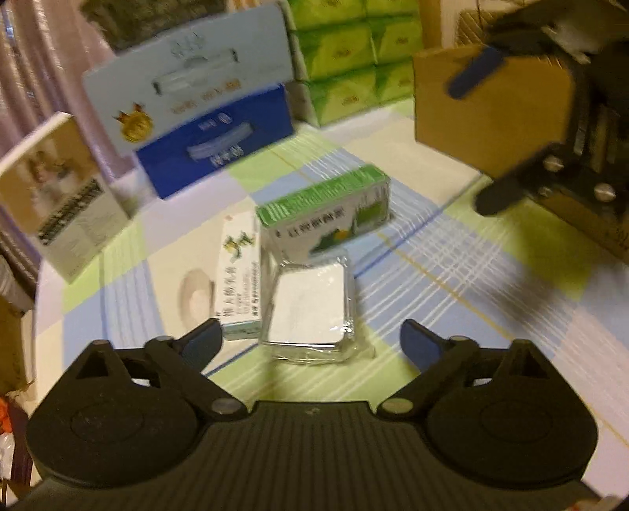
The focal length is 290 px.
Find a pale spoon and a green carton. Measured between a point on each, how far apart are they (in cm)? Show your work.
Pale spoon: pixel (193, 291), depth ≈ 24.4 cm
Green carton: pixel (326, 212), depth ≈ 23.9 cm
Offset across the image ≈ 13.6 cm
Depth offset = 24.4 - 23.9 = 0.5 cm
Total distance = sqrt(offset across the image^2 + depth offset^2) = sqrt(13.6^2 + 0.5^2) = 13.6 cm
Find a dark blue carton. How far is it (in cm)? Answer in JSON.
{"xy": [212, 130], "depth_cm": 36.1}
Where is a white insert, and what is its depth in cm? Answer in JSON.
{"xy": [311, 311], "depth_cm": 19.6}
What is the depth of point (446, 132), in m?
0.33
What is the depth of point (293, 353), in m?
0.20
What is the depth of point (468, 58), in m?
0.34
